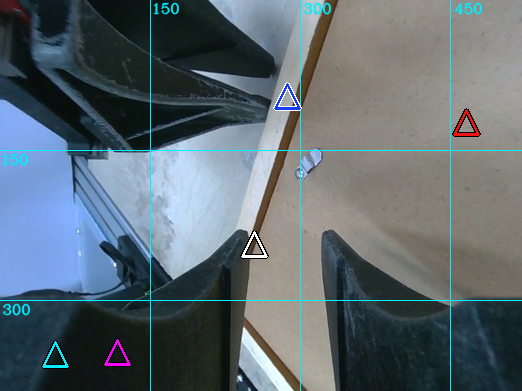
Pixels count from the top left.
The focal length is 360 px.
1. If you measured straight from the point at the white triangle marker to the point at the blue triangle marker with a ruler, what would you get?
10.7 cm
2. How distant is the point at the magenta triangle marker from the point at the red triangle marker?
13.8 cm
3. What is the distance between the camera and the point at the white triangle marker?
25.0 cm
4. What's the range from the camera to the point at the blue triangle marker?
19.2 cm
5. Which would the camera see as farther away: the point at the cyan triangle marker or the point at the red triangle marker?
the point at the red triangle marker
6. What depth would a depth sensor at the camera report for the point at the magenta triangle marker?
4.2 cm
